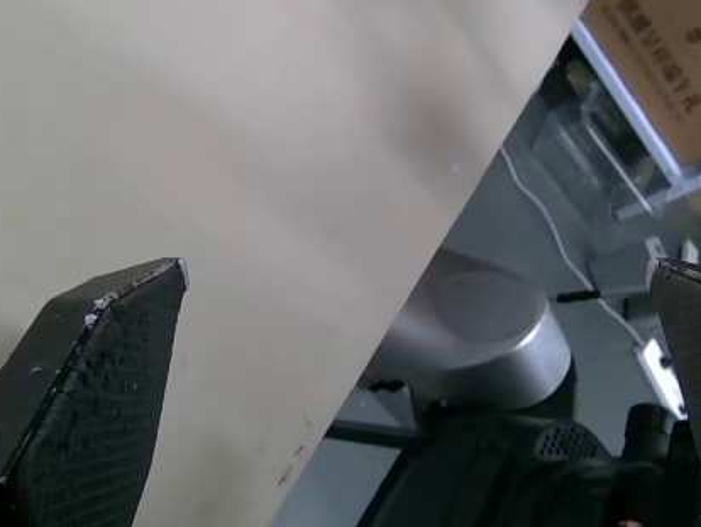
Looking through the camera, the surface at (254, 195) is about 12.8cm away.
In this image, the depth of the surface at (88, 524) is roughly 7.0cm.
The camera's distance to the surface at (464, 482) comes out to 28.8cm.
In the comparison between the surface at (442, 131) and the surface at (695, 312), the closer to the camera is the surface at (695, 312).
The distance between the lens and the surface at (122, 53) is 11.9cm.
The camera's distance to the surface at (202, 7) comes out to 13.4cm.
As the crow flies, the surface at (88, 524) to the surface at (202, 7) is 10.2cm.
